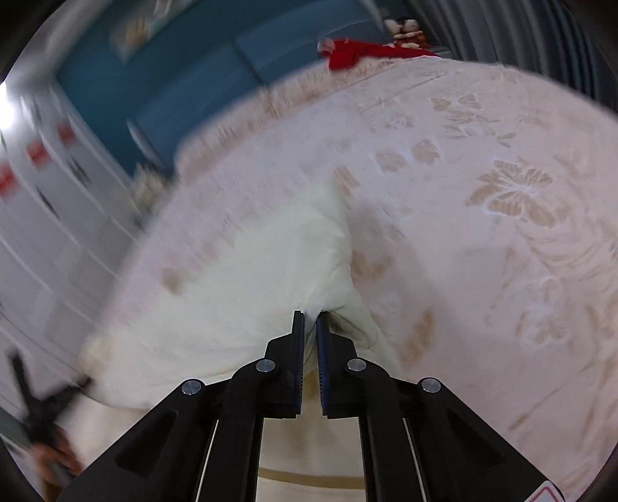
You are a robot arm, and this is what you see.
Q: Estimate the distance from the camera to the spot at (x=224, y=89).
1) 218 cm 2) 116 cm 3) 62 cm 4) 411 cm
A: 2)
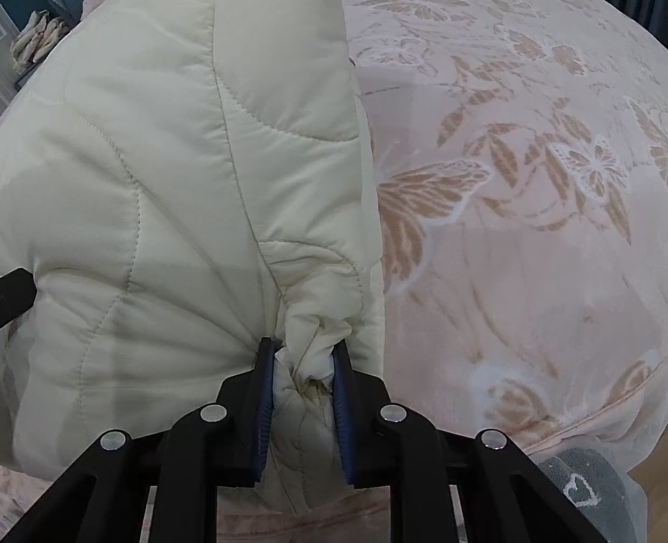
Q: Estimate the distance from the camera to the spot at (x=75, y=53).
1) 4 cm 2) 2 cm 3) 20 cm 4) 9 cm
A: 4)
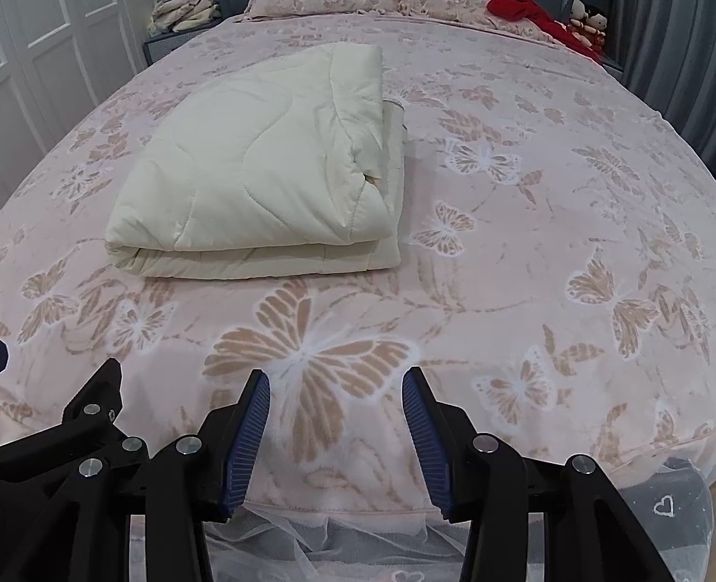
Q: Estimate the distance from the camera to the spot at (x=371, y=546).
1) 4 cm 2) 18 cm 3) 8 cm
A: 2)
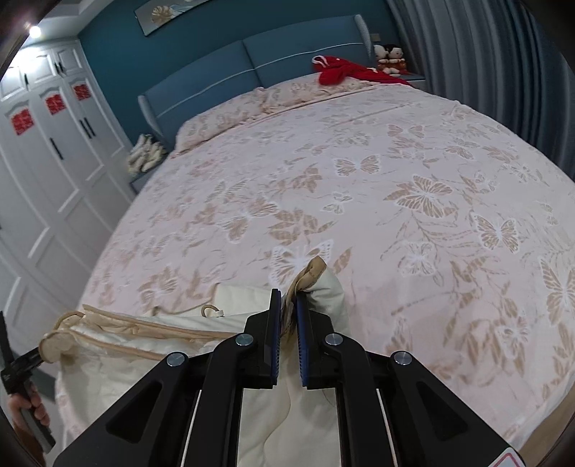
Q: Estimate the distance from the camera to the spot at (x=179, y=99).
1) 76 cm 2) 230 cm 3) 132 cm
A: 3)
